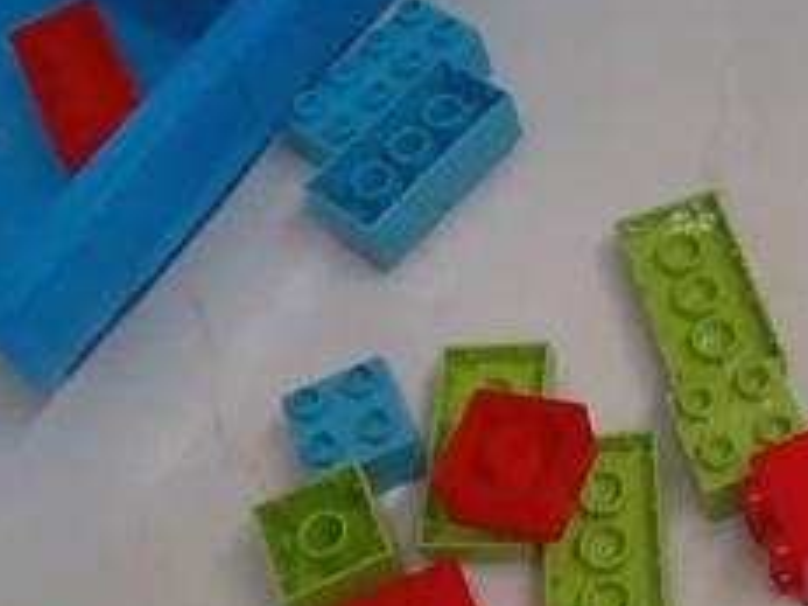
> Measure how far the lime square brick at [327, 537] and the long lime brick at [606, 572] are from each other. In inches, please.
About 3.0 inches.
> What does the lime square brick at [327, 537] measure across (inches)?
About 1.3 inches.
